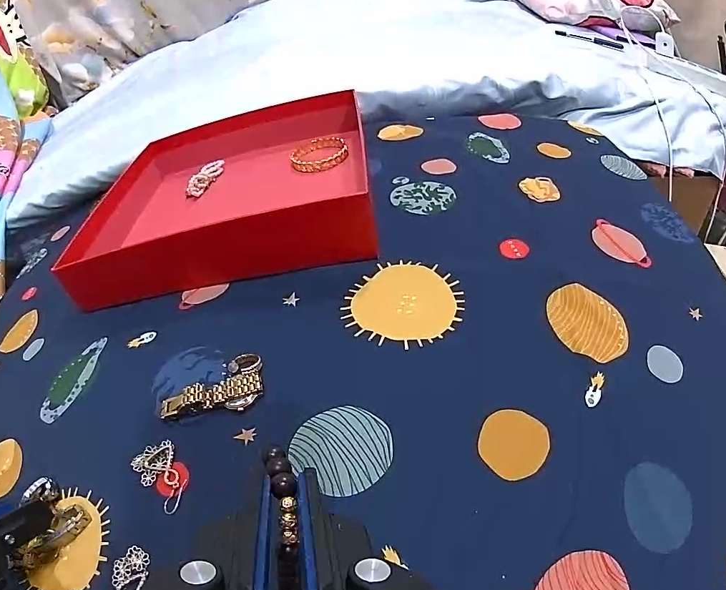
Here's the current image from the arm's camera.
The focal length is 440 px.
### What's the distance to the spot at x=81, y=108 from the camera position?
That's 82.3 cm.

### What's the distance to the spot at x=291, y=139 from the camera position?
That's 46.4 cm.

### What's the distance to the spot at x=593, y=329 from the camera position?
That's 22.6 cm.

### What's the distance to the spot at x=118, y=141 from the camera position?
That's 52.8 cm.

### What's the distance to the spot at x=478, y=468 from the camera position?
That's 17.9 cm.

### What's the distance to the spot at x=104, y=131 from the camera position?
That's 59.3 cm.

